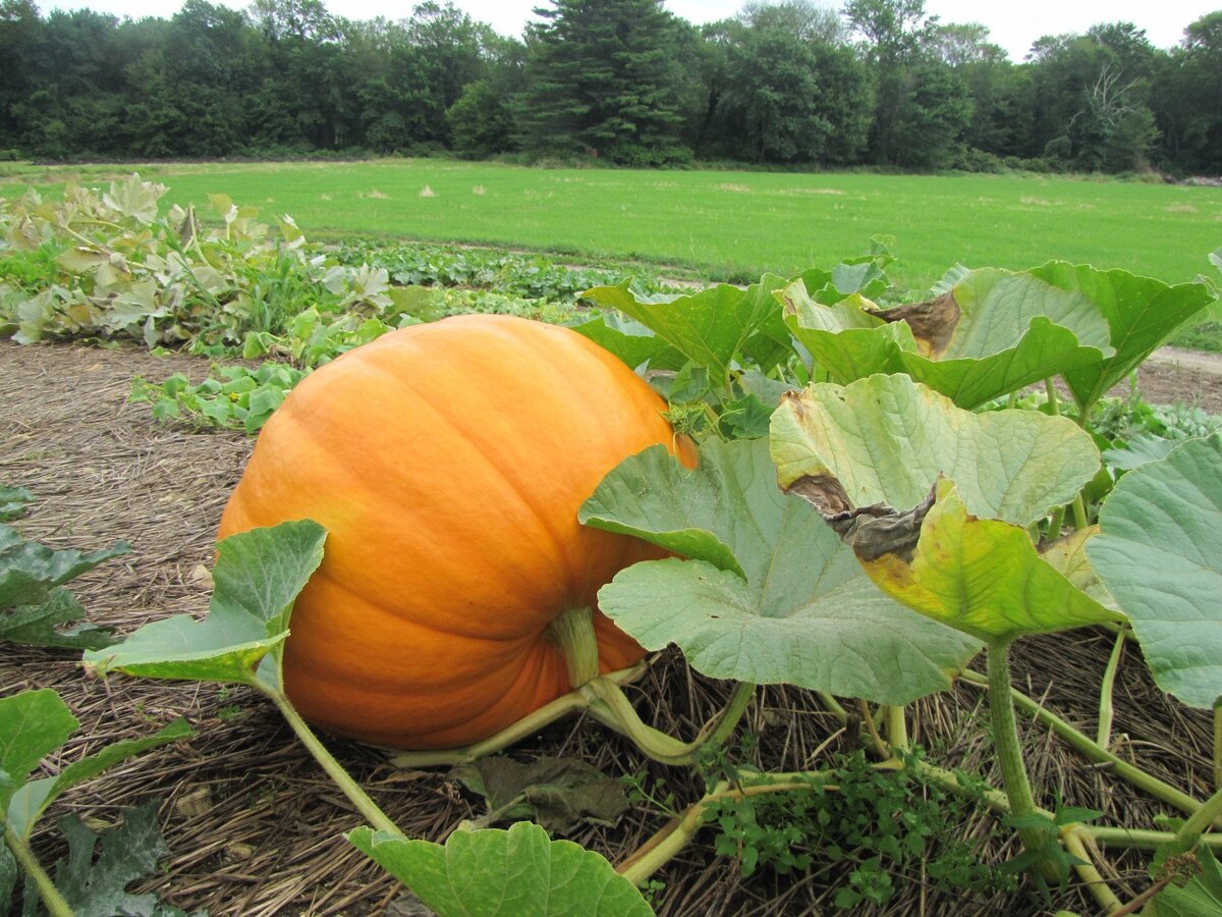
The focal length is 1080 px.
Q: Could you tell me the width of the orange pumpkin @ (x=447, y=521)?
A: ~0.57 metres
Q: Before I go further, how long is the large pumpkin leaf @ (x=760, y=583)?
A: ~0.44 metres
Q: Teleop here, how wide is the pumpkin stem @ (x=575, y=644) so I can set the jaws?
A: ~0.06 metres
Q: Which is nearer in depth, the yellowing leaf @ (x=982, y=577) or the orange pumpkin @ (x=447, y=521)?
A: The yellowing leaf
